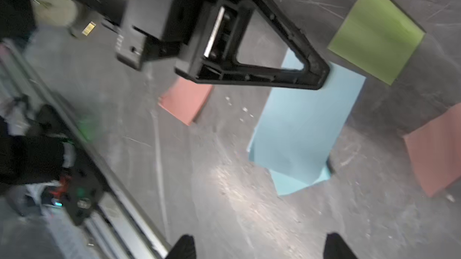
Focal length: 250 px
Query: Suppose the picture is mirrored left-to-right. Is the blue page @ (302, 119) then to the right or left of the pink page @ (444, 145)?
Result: right
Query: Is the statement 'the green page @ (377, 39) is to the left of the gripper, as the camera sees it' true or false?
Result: false
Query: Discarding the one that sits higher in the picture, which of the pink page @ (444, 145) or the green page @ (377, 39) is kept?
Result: the pink page
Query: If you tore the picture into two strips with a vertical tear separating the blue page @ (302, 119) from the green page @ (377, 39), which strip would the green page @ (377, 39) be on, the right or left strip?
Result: right
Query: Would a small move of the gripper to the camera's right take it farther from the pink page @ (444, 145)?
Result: no
